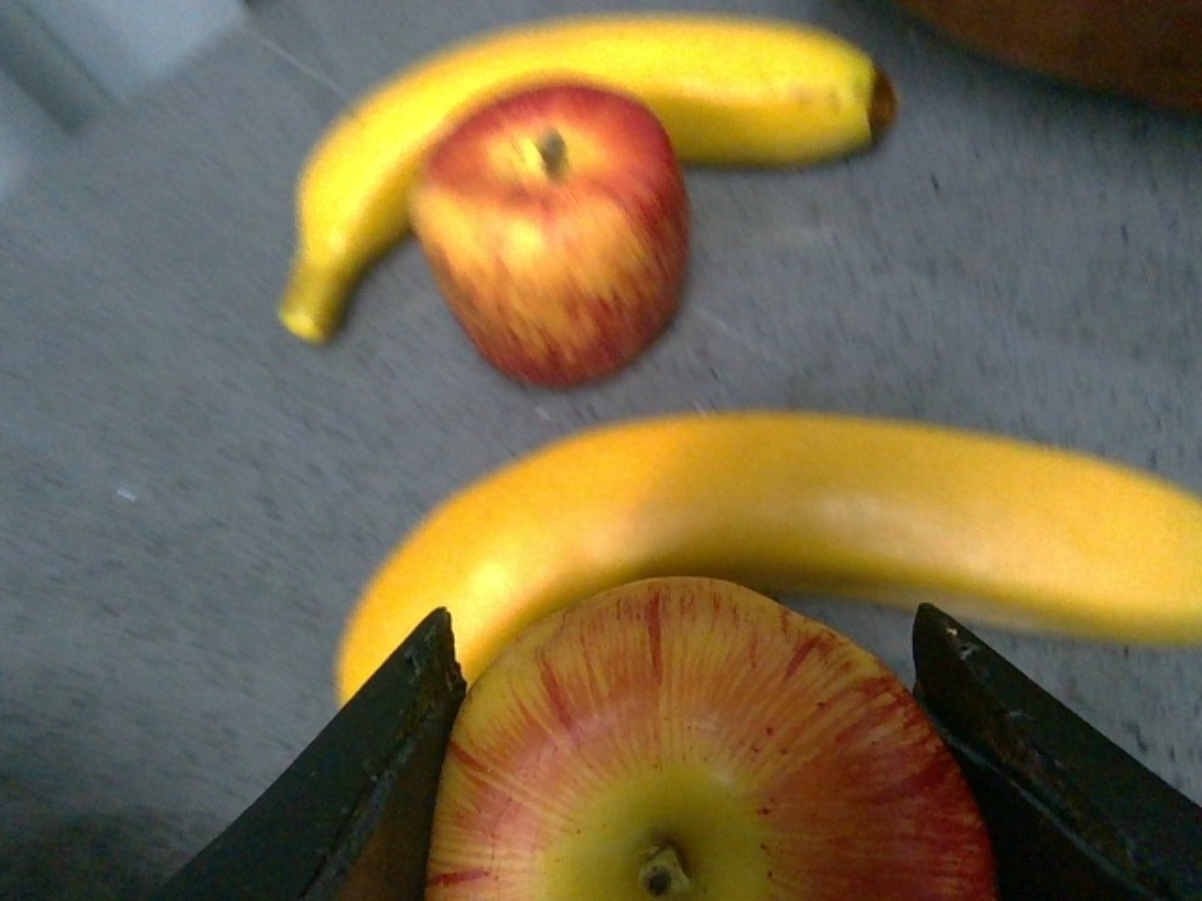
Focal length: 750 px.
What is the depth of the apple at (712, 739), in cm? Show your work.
Real size ≈ 5.2 cm
Edge pixels: (451, 739), (940, 739)
Apparent size = 940 - 451 = 489 px
Depth = focal length · real size / apparent size = 750 · 5.2 / 489 = 8.0 cm
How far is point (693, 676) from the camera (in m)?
0.078
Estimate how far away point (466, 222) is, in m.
0.166
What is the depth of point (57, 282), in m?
0.292
